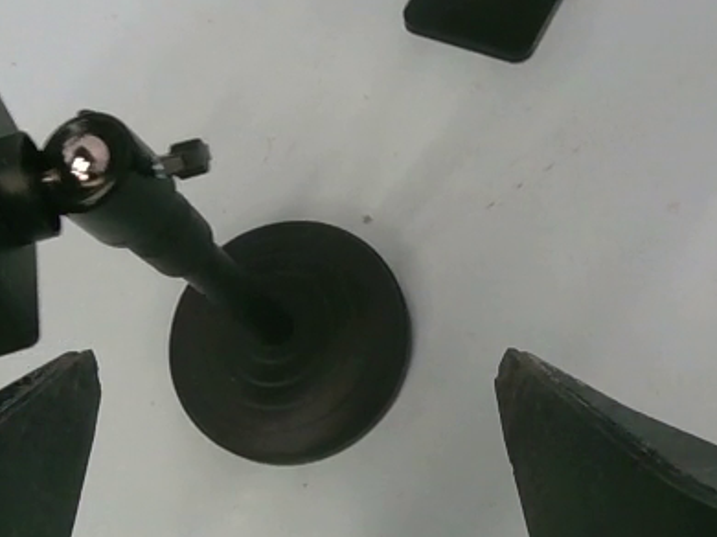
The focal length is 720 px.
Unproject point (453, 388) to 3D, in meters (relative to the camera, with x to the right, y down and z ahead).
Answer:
(0.040, 0.052, 0.310)

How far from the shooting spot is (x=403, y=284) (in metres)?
0.332

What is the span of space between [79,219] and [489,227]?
0.677ft

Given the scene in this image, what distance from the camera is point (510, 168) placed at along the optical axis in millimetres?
341

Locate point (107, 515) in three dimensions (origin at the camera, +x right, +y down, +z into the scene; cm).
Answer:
(-11.6, 11.4, 32.1)

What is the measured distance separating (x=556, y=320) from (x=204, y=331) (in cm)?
15.6

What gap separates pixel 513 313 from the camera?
0.317 m

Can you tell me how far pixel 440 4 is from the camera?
1.227 ft

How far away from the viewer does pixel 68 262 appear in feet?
1.228

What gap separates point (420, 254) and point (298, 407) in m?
0.089

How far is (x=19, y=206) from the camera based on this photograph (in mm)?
160

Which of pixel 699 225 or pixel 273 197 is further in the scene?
pixel 273 197

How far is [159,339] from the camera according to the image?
0.348 metres

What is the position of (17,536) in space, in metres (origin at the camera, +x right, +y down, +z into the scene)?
(-0.051, 0.040, 0.102)

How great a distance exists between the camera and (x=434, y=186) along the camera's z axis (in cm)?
34.6

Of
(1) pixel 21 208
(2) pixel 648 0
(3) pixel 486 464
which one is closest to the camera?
(1) pixel 21 208

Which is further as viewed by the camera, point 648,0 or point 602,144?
point 648,0

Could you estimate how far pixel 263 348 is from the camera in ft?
1.034

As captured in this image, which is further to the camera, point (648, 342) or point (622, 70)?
point (622, 70)

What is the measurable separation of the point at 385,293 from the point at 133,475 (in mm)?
144

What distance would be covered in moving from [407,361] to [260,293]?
0.246 ft

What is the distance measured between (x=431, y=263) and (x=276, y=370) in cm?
8.5

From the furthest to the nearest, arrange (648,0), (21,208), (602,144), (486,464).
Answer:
(648,0) > (602,144) > (486,464) > (21,208)
